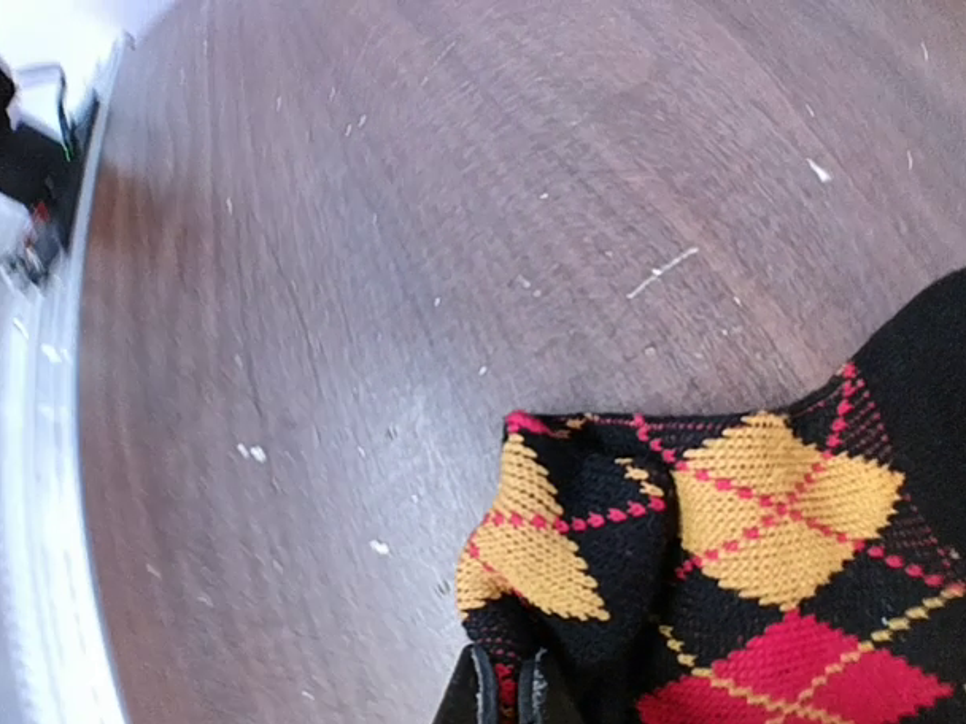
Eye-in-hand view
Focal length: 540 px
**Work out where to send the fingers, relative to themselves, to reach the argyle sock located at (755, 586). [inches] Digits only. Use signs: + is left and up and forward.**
[-1.5, 1.0, -0.3]

